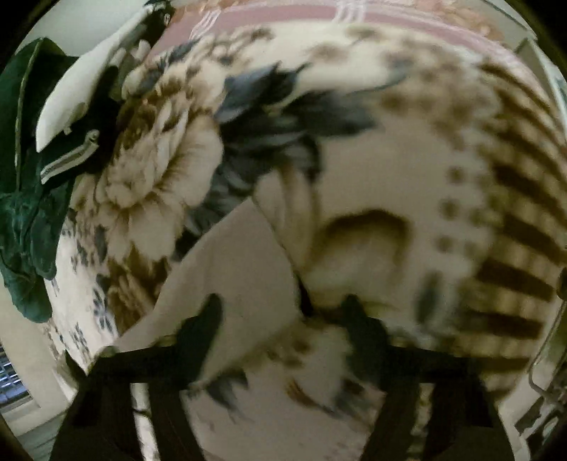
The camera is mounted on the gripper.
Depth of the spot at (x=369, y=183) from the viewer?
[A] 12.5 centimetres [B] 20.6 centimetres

[A]

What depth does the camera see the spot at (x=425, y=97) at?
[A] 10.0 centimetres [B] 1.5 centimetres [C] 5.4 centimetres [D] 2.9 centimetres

[A]

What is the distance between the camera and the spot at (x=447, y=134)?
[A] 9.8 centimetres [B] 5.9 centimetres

[A]

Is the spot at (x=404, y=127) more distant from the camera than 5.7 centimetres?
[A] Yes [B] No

[A]

